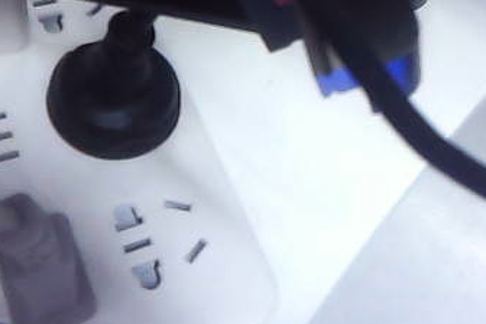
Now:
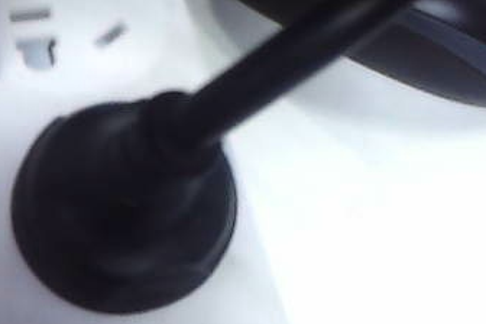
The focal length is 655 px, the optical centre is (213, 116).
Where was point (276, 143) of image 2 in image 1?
[216, 65]
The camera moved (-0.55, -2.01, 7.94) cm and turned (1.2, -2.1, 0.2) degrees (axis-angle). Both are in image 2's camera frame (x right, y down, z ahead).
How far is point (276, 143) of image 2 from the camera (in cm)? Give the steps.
Match in image 1: (216, 65)
Lens distortion: small
Corrected for the turn = (216, 65) rotated by (-1.2, 2.1, -0.2) degrees = (240, 79)
Disparity in y = 79 - 143 = -64 px
Pixels from centre = 79 - 116 = -37 px
Depth = (focal length * move down - pixels from centre * move ahead) / disparity = (655 * (-2.01) - (-37) * 7.94) / (-64) = (-1316.55 - (-293.78)) / (-64) = -1022.77 / (-64) = 16.0 cm
